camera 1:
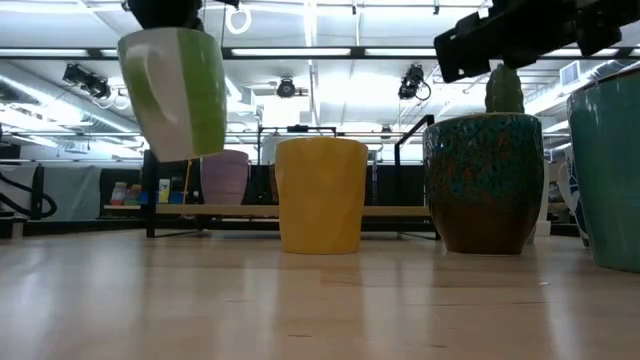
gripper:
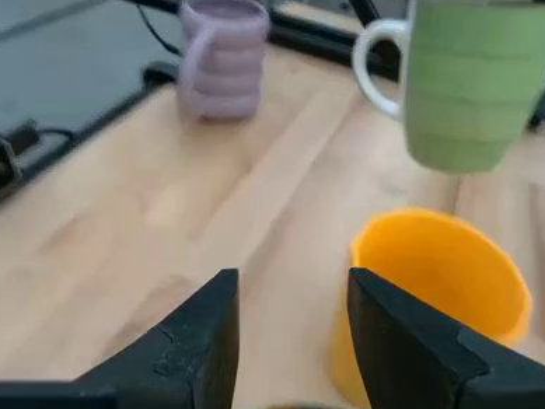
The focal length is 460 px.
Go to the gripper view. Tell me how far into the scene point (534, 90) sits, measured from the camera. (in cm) 27.2 cm
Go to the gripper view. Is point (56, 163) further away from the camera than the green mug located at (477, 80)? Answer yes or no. yes
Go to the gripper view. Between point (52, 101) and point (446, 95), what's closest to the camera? point (446, 95)
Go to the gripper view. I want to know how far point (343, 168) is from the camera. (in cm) 45.0 cm
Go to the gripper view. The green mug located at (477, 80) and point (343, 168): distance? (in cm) 19.2 cm
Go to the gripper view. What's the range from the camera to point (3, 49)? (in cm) 225.6 cm
